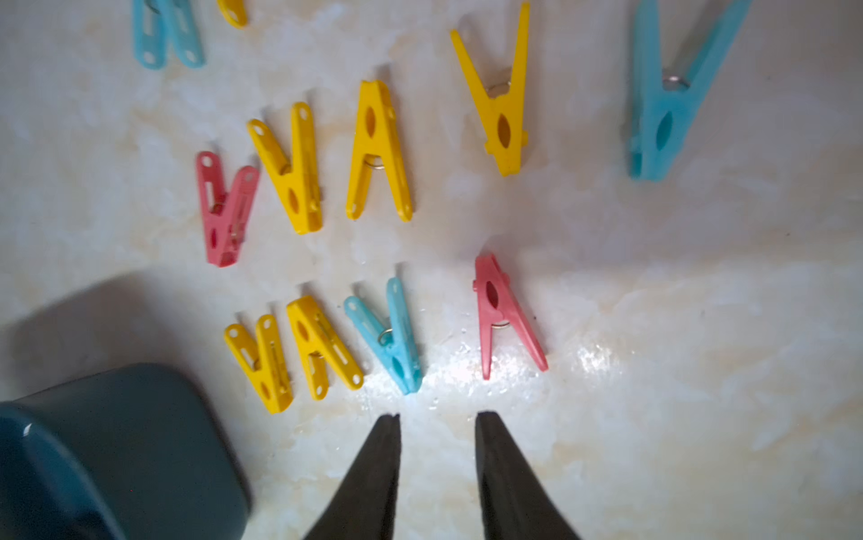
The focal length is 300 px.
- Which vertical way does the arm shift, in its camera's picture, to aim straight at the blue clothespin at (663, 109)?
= up
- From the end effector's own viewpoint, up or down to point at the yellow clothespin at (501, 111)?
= up
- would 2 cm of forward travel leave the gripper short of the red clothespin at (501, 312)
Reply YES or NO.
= YES
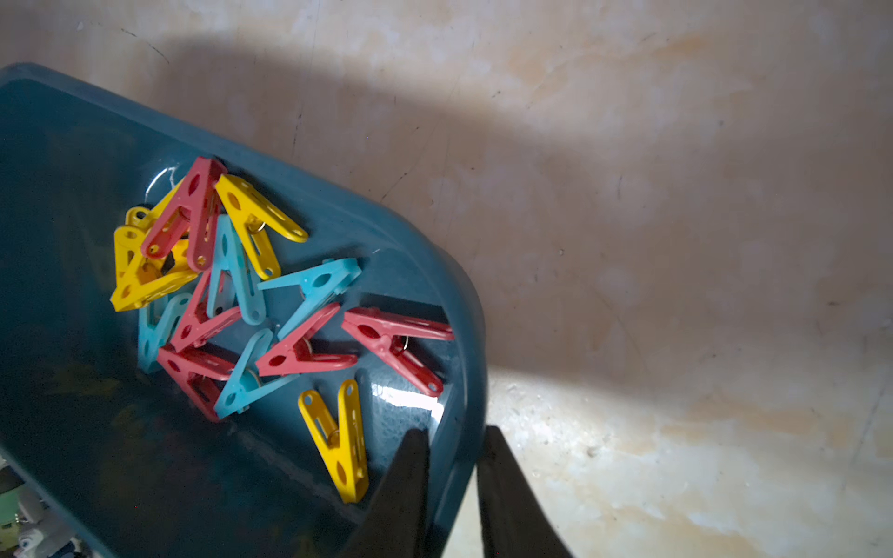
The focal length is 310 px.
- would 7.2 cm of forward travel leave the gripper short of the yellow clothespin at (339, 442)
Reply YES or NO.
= NO
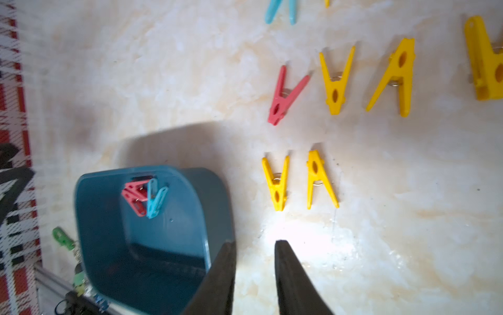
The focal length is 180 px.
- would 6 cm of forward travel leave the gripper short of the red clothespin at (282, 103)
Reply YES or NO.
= YES
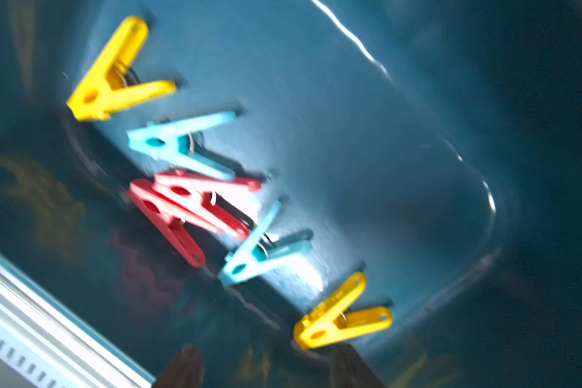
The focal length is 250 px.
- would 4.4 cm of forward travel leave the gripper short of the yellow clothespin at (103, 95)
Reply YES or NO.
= YES
